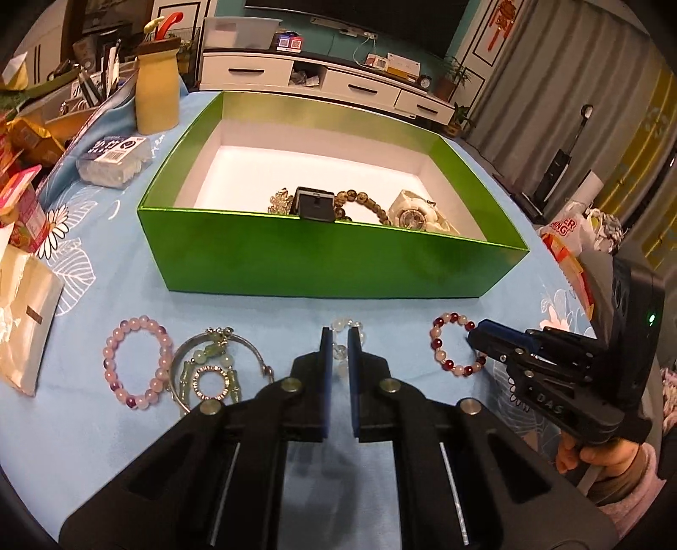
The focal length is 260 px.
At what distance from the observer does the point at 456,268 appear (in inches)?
6.96

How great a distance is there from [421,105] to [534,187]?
4.042 ft

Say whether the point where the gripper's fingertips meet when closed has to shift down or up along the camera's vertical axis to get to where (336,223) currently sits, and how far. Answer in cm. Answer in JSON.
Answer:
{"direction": "up", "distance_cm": 5.6}

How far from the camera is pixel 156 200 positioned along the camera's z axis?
11.5 cm

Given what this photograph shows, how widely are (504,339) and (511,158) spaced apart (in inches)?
100.97

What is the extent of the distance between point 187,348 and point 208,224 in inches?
3.03

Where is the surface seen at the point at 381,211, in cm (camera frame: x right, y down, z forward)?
(4.3, -5.7, 25.4)

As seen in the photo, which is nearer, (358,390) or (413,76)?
(358,390)

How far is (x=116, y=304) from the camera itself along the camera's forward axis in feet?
0.420

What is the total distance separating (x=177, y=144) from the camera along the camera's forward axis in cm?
13.3

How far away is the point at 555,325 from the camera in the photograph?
9.79 inches

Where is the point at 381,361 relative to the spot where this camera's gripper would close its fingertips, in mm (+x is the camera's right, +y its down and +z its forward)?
(17, 1, -37)

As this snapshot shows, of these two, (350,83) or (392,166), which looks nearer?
(392,166)

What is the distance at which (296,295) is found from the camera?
0.175m

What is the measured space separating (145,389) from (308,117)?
11.55 inches

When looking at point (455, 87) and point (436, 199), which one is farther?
point (455, 87)

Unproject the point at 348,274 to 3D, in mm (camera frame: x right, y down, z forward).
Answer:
(6, 4, 162)

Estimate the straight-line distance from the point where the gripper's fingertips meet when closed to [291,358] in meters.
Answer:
0.040

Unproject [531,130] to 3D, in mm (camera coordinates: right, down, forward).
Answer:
(1754, -1249, 1621)

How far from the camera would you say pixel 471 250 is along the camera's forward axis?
0.161 meters

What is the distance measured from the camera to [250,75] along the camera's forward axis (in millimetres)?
1272

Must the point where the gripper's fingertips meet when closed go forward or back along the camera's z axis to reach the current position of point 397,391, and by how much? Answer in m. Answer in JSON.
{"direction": "back", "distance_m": 0.055}

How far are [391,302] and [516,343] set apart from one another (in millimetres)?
106

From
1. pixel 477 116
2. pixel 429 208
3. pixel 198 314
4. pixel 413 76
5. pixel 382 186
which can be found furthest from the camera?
pixel 477 116

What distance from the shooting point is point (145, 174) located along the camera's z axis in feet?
0.674

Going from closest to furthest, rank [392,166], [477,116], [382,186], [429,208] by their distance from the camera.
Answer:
[429,208], [382,186], [392,166], [477,116]

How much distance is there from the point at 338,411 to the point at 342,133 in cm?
28.4
